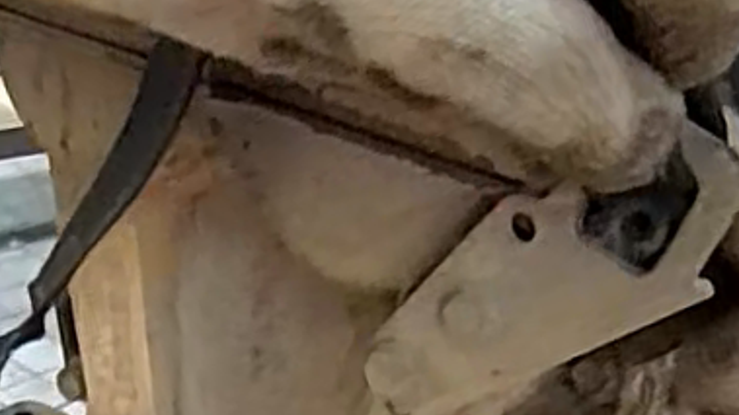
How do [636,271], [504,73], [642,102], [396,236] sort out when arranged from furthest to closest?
[396,236] → [636,271] → [642,102] → [504,73]

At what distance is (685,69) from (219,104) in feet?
0.451

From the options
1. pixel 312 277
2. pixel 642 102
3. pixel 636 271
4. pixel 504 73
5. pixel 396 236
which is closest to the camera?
pixel 504 73

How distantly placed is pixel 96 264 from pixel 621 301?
19.7cm

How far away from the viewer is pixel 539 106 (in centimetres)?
18.6

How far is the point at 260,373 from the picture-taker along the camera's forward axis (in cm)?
37.9

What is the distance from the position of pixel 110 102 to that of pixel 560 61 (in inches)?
7.21

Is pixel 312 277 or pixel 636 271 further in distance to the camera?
pixel 312 277

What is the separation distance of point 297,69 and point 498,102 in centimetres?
5.7

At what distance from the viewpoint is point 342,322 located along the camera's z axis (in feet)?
1.177

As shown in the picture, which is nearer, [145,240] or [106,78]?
[106,78]

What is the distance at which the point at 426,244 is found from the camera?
0.943ft

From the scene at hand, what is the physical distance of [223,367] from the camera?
0.387 meters

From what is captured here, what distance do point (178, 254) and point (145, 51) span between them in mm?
87

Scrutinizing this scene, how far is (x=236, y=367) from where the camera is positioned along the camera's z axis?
384mm

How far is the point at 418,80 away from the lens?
0.185 m

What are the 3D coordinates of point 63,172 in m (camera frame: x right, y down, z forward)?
(-0.093, -0.011, 0.354)

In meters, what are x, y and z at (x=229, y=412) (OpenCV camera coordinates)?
(-0.046, 0.068, 0.390)

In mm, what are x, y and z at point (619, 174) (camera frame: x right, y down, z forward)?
(45, -6, 216)

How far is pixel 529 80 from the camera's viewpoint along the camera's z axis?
18.1cm

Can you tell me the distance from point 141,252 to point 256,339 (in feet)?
0.156

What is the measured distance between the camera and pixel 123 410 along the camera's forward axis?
40.2 centimetres

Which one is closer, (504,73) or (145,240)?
(504,73)
